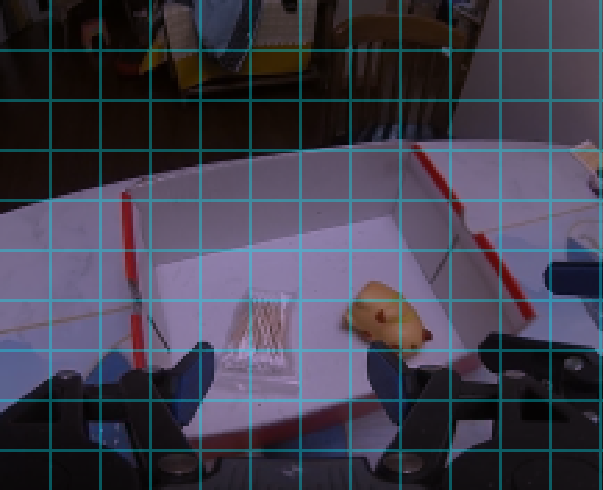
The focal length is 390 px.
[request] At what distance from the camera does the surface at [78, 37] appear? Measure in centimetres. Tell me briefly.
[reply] Depth: 246.1 centimeters.
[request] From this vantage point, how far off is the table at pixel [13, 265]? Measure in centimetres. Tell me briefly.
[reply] That's 35.8 centimeters.
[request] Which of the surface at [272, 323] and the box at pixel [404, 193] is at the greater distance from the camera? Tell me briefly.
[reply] The box at pixel [404, 193], it's more distant.
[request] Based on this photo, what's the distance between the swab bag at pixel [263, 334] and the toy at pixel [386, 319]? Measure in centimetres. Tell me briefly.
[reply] About 10.4 centimeters.
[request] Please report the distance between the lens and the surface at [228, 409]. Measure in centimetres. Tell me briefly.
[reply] I'd say 29.1 centimeters.
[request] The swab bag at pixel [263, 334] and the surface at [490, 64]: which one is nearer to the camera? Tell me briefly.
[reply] The swab bag at pixel [263, 334].
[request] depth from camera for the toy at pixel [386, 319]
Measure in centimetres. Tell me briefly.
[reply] It's roughly 31.3 centimeters from the lens.
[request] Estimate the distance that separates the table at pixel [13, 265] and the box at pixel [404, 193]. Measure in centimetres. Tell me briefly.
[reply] They're about 45.9 centimeters apart.
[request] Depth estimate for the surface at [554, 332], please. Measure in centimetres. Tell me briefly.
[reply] Around 35.6 centimeters.
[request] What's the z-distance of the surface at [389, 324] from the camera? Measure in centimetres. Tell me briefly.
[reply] The surface at [389, 324] sits about 31.3 centimeters away.
